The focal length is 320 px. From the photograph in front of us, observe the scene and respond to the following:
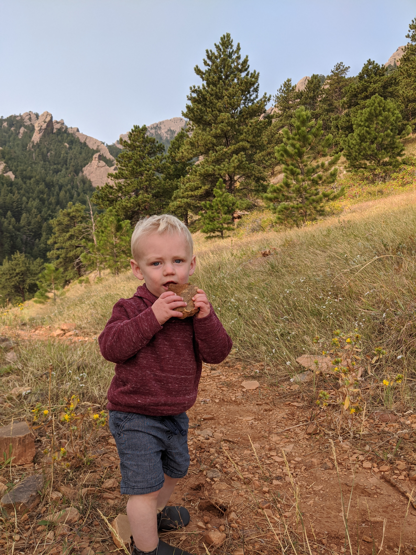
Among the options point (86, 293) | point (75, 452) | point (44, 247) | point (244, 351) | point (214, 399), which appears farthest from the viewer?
point (44, 247)

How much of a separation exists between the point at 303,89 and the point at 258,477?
39153mm

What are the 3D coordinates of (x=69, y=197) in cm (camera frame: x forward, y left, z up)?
(7381, 3171, 1825)

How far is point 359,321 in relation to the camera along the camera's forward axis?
296 cm

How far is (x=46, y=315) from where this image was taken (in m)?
8.96

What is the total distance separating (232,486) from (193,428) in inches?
27.8

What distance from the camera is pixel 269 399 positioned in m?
2.77

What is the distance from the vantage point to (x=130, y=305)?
159 cm

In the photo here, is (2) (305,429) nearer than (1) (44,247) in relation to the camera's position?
Yes

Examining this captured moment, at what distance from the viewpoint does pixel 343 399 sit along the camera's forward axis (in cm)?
227

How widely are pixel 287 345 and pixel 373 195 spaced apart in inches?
597

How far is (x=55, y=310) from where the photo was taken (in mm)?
9531

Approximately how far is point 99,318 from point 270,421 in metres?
4.36

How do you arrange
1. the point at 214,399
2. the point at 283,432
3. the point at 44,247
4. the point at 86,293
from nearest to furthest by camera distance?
the point at 283,432
the point at 214,399
the point at 86,293
the point at 44,247

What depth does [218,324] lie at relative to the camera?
5.18 ft

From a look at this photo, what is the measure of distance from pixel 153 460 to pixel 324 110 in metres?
34.9

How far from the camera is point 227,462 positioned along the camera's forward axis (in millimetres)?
2094

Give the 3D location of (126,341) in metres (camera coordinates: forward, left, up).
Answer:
(1.41, 0.35, -0.28)

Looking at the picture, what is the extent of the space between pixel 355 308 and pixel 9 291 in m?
44.7

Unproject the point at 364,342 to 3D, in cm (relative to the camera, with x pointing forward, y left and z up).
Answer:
(272, -132, -55)

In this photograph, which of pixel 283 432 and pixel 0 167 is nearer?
pixel 283 432

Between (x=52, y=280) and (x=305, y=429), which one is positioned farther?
(x=52, y=280)

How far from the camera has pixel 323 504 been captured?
1632 millimetres
